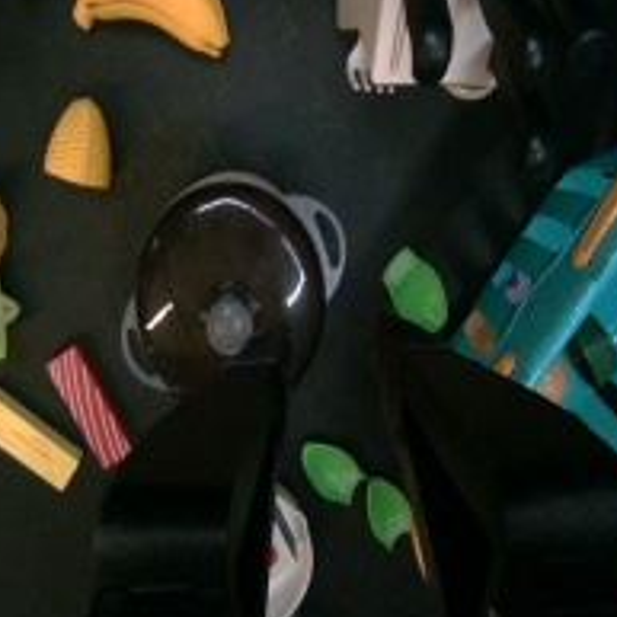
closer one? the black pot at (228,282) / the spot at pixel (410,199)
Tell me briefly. the black pot at (228,282)
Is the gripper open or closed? The gripper is open.
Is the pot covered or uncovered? The pot is covered with a lid.
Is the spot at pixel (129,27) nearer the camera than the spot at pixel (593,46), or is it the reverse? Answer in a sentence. The spot at pixel (593,46) is nearer the lens.
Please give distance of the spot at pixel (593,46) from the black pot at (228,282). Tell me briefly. Approximately 19.7 cm.
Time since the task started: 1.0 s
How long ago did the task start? The task started 1.0 s ago.
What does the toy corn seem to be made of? Yellow plastic
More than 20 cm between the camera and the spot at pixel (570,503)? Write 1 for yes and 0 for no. 0
